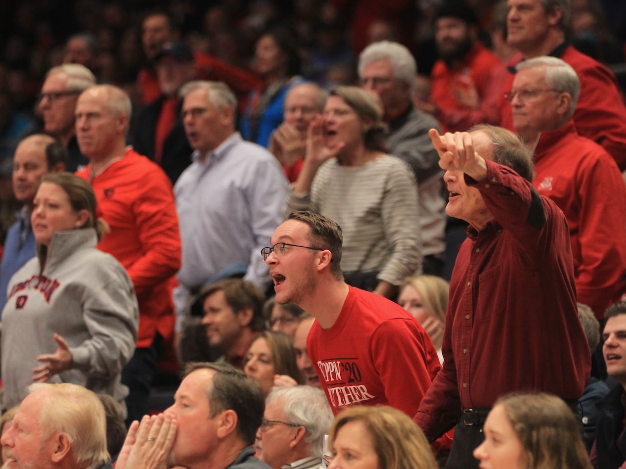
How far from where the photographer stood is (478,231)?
21.4 ft

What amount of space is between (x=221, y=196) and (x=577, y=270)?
143 inches

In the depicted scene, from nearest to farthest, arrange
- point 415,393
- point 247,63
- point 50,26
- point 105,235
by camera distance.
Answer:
point 415,393 → point 105,235 → point 247,63 → point 50,26

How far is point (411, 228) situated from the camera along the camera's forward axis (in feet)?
34.8

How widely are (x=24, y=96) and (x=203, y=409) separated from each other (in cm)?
1578

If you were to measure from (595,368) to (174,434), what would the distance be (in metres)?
3.00

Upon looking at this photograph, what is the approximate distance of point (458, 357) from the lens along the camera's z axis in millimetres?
6606

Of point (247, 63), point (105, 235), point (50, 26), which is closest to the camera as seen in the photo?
point (105, 235)

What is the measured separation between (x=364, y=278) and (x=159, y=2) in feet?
46.0

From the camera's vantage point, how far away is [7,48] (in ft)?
83.6

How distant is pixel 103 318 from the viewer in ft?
32.4

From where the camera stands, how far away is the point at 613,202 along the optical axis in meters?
9.32

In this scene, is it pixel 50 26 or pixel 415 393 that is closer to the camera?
pixel 415 393

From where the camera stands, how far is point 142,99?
18841 millimetres

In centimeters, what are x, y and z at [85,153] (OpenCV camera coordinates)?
(-123, -44, 1178)

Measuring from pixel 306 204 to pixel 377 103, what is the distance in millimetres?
645

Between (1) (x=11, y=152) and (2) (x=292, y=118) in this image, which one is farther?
(1) (x=11, y=152)

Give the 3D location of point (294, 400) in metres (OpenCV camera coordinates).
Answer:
(-0.07, 0.68, 8.85)

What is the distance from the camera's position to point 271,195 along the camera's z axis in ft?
41.4

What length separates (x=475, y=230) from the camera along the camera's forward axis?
6528 mm

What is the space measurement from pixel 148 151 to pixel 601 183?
6.88 m

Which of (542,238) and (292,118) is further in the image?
(292,118)

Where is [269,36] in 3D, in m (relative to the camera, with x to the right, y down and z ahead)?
(-0.31, -1.42, 15.59)
